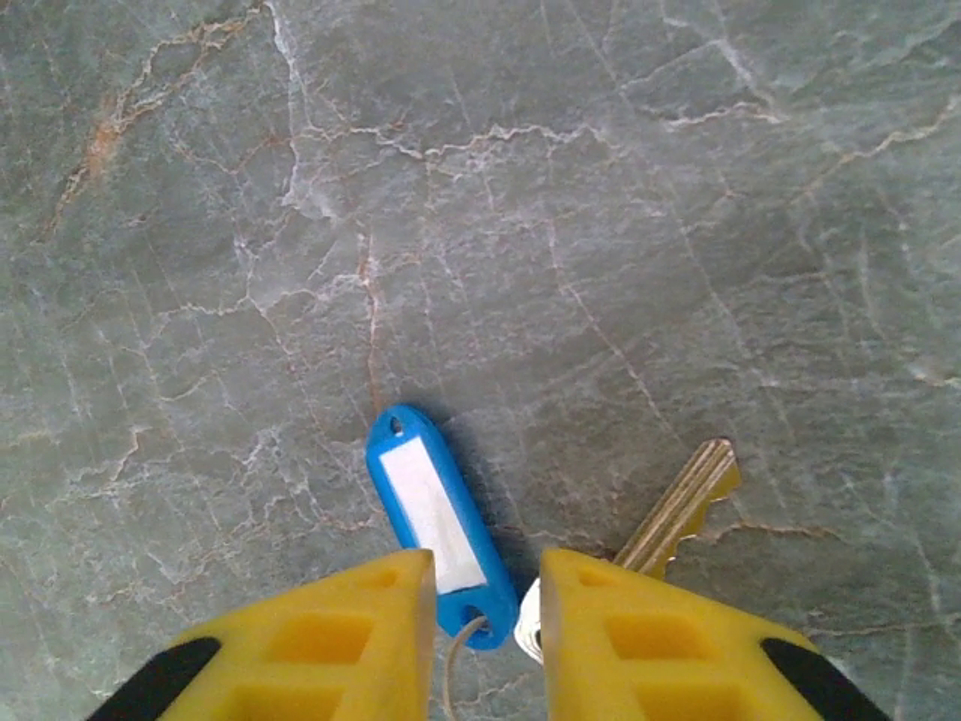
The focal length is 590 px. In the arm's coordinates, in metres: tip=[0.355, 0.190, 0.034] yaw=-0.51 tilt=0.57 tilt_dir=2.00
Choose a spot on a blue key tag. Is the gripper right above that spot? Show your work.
Blue key tag: pixel (418, 481)
Where the gripper would land: (528, 538)
Error right in the image ~ -0.022 m
Error up in the image ~ 0.008 m
Image right, in the arm's axes = (cos(yaw), sin(yaw)) = (cos(-0.51), sin(-0.51)) = (0.873, -0.488)
Image up, in the arm's axes = (-sin(yaw), cos(yaw)) = (0.488, 0.873)
Move = error right * image right + error up * image up = -0.022 * (0.873, -0.488) + 0.008 * (0.488, 0.873) = (-0.015, 0.018) m
Target = tip + move = (0.355, 0.190) + (-0.015, 0.018) = (0.340, 0.208) m
Length of the move = sqrt((-0.015)**2 + 0.018**2) = 0.023 m
Lined up (within 0.02 m)? 0.023 >= 0.02, so no
